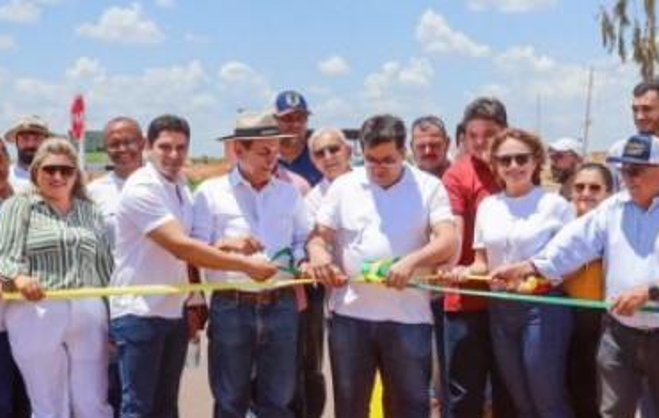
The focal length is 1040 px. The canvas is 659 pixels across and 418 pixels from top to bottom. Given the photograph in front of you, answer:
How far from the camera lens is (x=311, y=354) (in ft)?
23.3

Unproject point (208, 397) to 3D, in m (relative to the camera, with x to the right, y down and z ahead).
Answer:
(-1.08, 1.68, 9.32)

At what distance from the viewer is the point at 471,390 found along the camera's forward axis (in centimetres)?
612

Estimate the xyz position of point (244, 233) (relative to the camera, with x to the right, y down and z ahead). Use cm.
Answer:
(-48, 14, 587)

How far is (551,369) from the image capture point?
571 cm

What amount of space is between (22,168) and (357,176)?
3.00 m

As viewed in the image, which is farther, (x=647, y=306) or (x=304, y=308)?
(x=304, y=308)

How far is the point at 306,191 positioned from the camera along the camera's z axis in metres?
7.21

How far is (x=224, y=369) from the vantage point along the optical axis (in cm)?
584

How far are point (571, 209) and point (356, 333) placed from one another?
4.70 feet

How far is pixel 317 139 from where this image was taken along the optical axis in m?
7.74

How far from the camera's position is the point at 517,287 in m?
5.72

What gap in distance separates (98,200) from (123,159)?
1.74 feet

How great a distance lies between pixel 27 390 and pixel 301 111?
243 cm

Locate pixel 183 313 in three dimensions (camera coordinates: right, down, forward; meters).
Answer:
(-0.83, 0.60, 5.96)

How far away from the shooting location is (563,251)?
558 cm

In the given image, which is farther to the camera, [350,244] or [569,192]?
[569,192]

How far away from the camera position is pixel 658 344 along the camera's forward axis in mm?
5254

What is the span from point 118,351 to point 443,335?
197 centimetres

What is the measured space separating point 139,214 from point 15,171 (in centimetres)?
251
